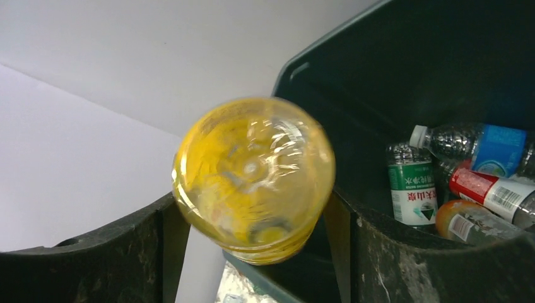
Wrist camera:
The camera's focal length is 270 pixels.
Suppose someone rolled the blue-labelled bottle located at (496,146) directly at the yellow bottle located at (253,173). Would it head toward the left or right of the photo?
left
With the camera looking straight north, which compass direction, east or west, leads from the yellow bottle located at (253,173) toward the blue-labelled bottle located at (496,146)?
east
